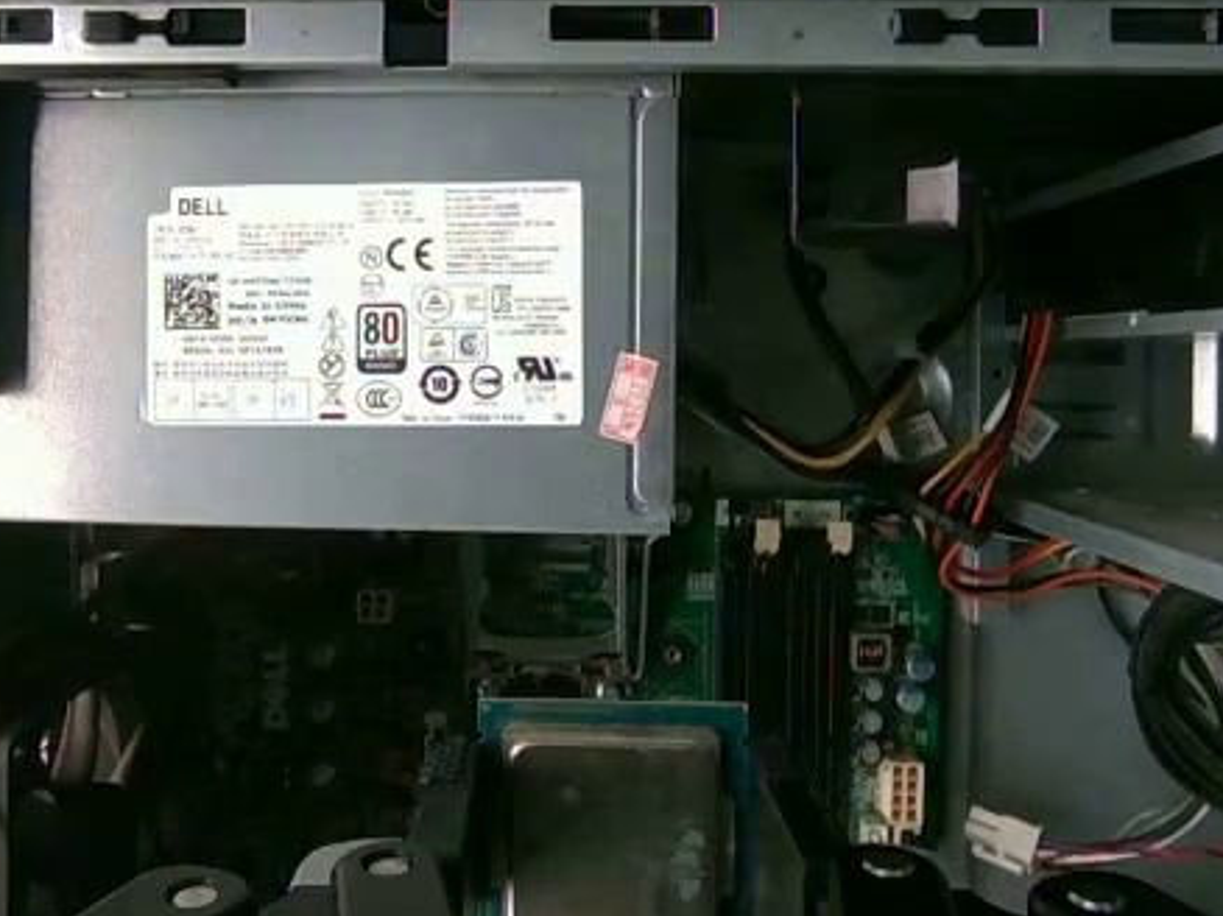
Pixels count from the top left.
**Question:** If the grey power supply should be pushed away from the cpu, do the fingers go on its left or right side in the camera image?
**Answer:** Right

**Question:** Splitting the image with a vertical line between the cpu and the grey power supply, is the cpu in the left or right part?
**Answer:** Right

